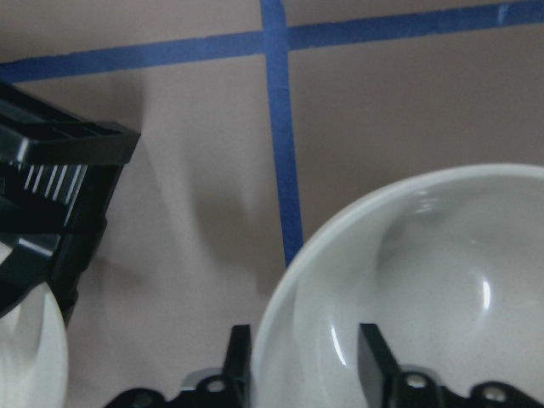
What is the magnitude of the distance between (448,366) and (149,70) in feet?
0.653

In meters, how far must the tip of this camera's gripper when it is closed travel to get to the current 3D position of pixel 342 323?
0.035

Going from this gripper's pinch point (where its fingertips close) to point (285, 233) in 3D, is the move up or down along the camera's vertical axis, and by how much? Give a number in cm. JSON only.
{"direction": "up", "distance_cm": 4.4}

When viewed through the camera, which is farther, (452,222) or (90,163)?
(452,222)

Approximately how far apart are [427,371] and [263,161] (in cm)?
11.0

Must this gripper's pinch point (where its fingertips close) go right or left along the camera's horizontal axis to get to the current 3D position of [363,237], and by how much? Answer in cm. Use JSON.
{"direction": "right", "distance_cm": 2.8}

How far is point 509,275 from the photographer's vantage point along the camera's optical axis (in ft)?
0.599

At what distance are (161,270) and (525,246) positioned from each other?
0.170 m

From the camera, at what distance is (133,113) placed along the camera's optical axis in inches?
7.10

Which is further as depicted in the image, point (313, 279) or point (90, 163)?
point (313, 279)

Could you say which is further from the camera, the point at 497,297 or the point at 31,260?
the point at 497,297

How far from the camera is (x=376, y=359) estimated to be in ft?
0.395

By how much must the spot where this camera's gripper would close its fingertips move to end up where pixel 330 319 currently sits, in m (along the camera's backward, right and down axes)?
(-0.026, 0.014, -0.004)

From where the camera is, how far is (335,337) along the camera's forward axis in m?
0.188

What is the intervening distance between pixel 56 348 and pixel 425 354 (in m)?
0.164

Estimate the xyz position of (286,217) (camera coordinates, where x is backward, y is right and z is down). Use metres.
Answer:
(-0.189, 0.006, 0.006)

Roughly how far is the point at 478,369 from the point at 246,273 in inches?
4.80

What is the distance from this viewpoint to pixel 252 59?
0.175 m

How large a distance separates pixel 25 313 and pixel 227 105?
0.122 metres

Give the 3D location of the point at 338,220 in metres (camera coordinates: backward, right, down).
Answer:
(-0.181, 0.030, 0.007)

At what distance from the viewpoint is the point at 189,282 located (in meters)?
0.196

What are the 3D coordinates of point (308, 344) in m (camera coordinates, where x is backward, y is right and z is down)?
(-0.179, 0.015, 0.063)

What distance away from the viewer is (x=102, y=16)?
172mm

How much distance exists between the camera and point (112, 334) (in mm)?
202

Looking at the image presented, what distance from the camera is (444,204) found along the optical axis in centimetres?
17.2
